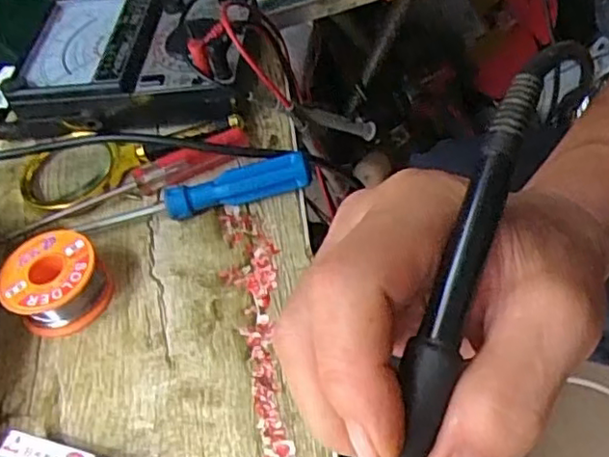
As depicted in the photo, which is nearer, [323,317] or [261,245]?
[323,317]

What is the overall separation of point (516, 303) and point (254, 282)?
8.44 inches

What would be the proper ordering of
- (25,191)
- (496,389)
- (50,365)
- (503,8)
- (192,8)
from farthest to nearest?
(503,8) → (192,8) → (25,191) → (50,365) → (496,389)

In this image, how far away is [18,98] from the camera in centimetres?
45.5

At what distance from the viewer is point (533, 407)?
170mm

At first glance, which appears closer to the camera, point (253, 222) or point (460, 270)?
point (460, 270)

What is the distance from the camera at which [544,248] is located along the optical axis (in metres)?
0.19

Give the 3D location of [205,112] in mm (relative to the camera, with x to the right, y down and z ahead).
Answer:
(-69, -82, 456)

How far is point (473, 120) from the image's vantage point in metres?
0.87

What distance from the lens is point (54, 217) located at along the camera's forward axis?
42.5cm

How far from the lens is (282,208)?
0.41 m

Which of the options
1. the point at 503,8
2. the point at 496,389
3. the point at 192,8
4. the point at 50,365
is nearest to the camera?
the point at 496,389

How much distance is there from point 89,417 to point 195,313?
0.07 m

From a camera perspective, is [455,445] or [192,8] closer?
[455,445]

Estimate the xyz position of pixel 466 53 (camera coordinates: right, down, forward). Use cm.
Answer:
(24.0, -25.9, 93.3)

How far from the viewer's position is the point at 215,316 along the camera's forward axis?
0.37 m

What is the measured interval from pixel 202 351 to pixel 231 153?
0.437ft

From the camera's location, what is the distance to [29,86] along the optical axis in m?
0.46

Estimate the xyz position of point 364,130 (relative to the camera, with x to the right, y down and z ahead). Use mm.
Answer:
(46, -75, 489)

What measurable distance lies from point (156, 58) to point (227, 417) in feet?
0.87

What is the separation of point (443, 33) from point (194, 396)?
70.6cm

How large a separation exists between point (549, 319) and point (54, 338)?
0.962 feet

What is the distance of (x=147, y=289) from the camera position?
1.269 ft
